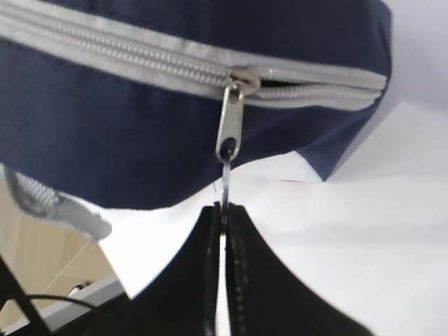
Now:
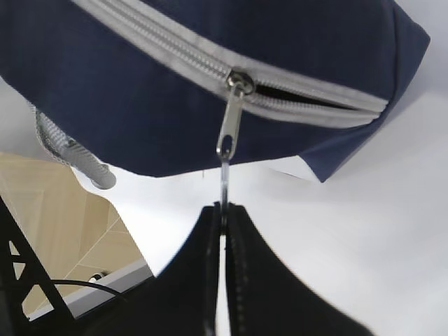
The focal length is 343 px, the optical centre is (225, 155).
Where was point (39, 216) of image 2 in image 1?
[20, 227]
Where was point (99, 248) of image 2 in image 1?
[81, 259]
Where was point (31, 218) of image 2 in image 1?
[12, 229]
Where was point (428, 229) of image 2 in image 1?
[405, 242]
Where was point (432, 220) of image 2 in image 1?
[409, 232]
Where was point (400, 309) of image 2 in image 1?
[377, 326]
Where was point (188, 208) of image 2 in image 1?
[162, 221]
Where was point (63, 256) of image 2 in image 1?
[44, 268]
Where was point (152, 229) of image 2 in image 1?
[124, 243]
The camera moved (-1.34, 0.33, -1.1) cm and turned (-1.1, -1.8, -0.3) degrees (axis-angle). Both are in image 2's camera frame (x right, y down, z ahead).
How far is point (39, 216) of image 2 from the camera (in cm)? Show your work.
Match in image 1: (20, 227)
Lens distortion: small
Corrected for the turn = (20, 227) rotated by (1.1, 1.8, 0.3) degrees = (35, 218)
Disparity in x = 35 - 39 = -4 px, too small to triangulate
Estimated depth ≈ 148.0 cm
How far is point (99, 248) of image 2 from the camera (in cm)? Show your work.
Match in image 1: (81, 259)
Lens distortion: small
Corrected for the turn = (81, 259) rotated by (1.1, 1.8, 0.3) degrees = (94, 250)
Disparity in x = 94 - 99 = -5 px, too small to triangulate
Estimated depth ≈ 127.9 cm
